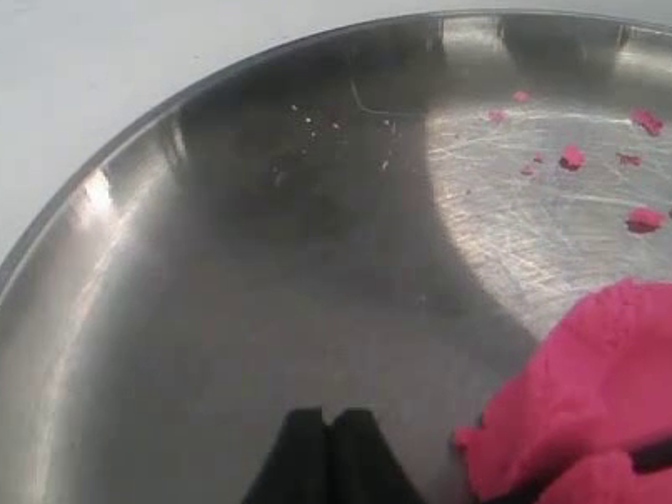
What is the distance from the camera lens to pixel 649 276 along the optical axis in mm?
192

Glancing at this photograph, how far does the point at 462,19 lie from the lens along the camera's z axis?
0.758ft

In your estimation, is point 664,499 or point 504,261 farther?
point 504,261

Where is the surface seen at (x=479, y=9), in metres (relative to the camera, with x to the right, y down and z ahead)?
(0.046, -0.079, 0.269)

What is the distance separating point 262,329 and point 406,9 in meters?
0.137

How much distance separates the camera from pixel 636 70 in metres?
0.232

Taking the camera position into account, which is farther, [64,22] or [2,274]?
[64,22]

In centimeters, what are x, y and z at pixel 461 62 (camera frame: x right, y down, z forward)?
(3.4, -5.2, 22.7)

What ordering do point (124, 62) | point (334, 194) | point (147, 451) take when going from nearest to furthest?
point (147, 451) → point (334, 194) → point (124, 62)

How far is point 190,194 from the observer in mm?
186

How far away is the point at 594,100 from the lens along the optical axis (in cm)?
22.9

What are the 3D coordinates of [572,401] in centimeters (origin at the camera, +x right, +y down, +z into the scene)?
(3.7, 2.4, 13.1)

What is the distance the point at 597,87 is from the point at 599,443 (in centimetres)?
13.0

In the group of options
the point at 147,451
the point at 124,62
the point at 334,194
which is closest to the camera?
the point at 147,451

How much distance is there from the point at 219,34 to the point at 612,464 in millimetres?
171

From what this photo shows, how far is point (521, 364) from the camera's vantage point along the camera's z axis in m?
0.171

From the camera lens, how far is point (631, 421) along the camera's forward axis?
5.19 inches

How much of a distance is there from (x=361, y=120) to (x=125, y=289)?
0.079m

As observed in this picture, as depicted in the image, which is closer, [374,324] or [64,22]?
[374,324]

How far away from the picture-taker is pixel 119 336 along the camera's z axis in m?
0.162

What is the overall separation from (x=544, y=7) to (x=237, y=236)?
5.83 inches

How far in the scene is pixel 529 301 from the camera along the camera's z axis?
183 mm

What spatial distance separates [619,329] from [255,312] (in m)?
0.072
